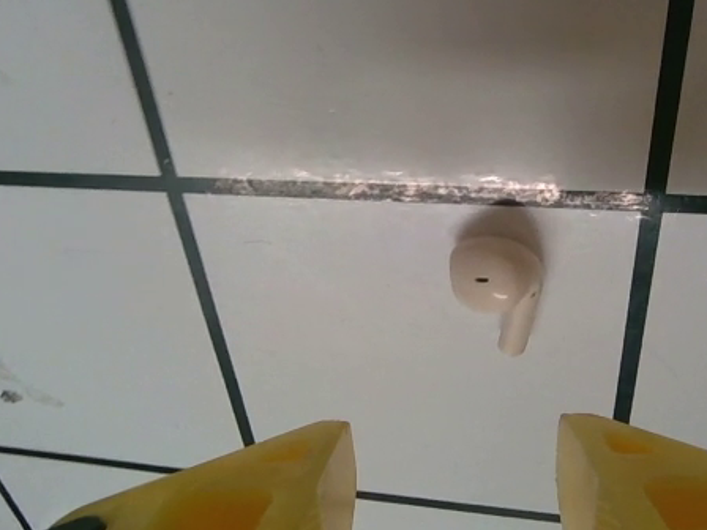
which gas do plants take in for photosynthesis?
Carbon dioxide
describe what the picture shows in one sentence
A single white wireless earbud lies on a white tiled surface with dark grout lines, with two yellow gripper fingers at the bottom edge.
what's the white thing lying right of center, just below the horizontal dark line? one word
Earbud
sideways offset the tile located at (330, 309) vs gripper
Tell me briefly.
Should be 2.8 centimeters left.
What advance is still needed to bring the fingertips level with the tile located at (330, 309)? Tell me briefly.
Approx. 5.3 centimeters.
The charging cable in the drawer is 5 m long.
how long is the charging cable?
The charging cable is 5 m long.
